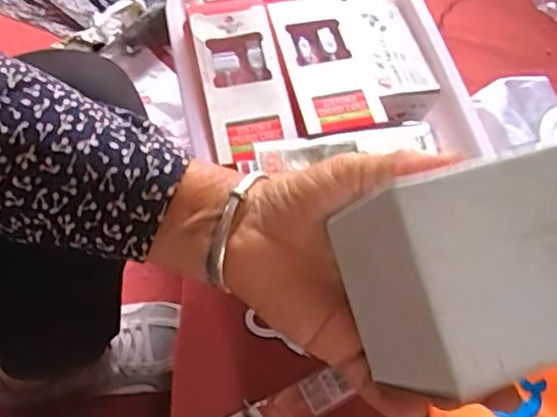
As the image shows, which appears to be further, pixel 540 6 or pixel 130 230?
pixel 540 6

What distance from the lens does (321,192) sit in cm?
28.2

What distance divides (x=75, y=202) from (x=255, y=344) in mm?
304

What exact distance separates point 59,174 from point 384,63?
40.7cm

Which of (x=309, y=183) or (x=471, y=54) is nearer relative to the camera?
(x=309, y=183)

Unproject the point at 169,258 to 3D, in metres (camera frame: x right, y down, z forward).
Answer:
(-0.053, 0.023, 0.310)

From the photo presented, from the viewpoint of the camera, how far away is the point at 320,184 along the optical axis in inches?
11.20

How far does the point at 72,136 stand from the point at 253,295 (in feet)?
0.382

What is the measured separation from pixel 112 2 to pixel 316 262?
2.592 ft

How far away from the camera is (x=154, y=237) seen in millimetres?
304

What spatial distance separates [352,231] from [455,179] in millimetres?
85

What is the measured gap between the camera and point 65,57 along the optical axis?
40.0cm

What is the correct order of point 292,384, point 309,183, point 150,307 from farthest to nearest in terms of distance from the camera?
point 150,307
point 292,384
point 309,183

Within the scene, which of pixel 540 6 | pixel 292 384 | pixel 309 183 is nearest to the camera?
pixel 309 183

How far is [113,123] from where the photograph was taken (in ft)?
1.046

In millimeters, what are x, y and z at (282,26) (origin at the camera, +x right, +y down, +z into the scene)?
(4, -184, 617)

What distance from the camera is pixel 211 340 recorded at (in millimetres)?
572

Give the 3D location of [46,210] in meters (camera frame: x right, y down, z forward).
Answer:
(-0.114, 0.000, 0.308)

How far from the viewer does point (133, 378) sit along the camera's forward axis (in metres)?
0.677

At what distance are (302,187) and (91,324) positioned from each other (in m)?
0.375

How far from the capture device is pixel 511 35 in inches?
30.94

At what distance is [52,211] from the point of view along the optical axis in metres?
0.307
